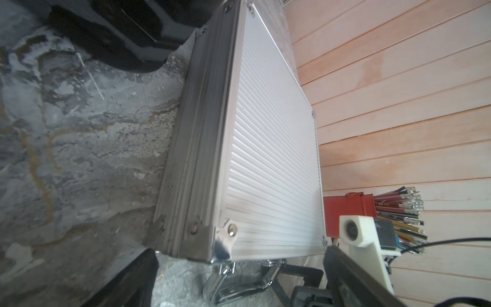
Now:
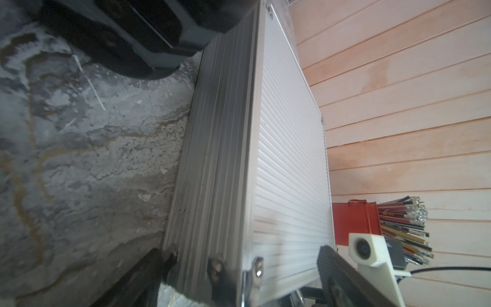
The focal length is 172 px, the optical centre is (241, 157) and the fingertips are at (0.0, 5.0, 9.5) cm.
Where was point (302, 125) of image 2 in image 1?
[289, 116]
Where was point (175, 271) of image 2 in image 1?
[161, 236]
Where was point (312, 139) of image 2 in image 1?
[299, 129]
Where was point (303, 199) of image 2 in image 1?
[285, 181]
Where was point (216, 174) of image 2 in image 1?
[200, 153]
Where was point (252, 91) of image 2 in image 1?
[230, 80]
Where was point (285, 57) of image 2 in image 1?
[268, 52]
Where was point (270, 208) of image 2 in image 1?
[247, 183]
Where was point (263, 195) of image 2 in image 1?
[239, 170]
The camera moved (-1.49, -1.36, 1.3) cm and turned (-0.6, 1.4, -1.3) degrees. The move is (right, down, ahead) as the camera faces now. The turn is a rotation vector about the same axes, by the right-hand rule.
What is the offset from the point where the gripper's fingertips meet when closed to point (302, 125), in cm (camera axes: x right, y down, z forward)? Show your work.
Match in image 1: (289, 116)
Lens distortion: small
With the camera's turn undone = (289, 116) rotated by (0.6, -1.4, 1.3) degrees = (286, 115)
Parallax in x = 286 - 302 = -16 px
Pixels from centre = 286 - 241 = 45 px
Depth = (focal length * move right - pixels from centre * move ahead) / parallax = (172 * (-1.49) - 45 * 1.3) / (-16) = (-256.28 - 58.5) / (-16) = -314.78 / (-16) = 19.7 cm
Right of the camera ~ 7.0 cm
Down from the camera ~ -3.4 cm
From the fingertips = (right, down, depth) - fingertips = (7.0, -3.4, 19.7) - (0.0, 5.0, 9.5) = (7.0, -8.4, 10.2) cm
Would closing now pinch that exact spot? no
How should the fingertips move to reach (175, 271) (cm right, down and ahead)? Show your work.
Match in image 1: (161, 236)
Lens distortion: small
With the camera's turn undone = (161, 236) rotated by (0.6, -1.4, 1.3) degrees = (154, 233)
Parallax in y = 233 - 271 = -38 px
Pixels from centre = 233 - 157 = 76 px
Depth = (focal length * move down - pixels from centre * move ahead) / parallax = (172 * (-1.36) - 76 * 1.3) / (-38) = (-233.92 - 98.8) / (-38) = -332.72 / (-38) = 8.8 cm
Right of the camera ~ -3.4 cm
Down from the camera ~ 5.4 cm
From the fingertips = (right, down, depth) - fingertips = (-3.4, 5.4, 8.8) - (0.0, 5.0, 9.5) = (-3.4, 0.4, -0.7) cm
Would closing now pinch that exact spot? maybe
